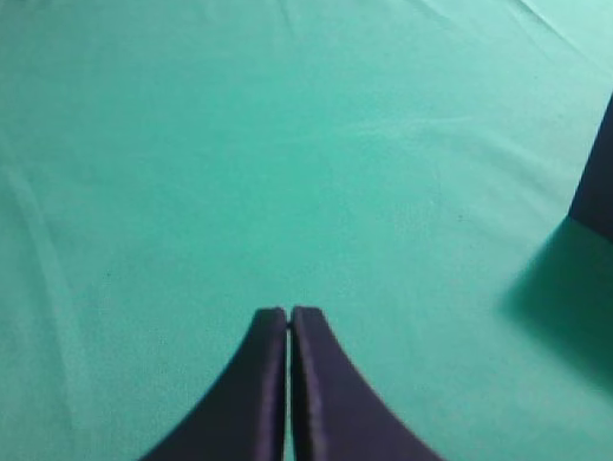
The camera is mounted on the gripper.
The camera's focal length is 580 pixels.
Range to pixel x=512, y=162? 36.0 centimetres
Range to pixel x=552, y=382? 25.7 centimetres
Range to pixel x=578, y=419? 24.5 centimetres
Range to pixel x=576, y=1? 51.4 centimetres
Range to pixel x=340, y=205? 33.4 centimetres
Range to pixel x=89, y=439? 24.3 centimetres
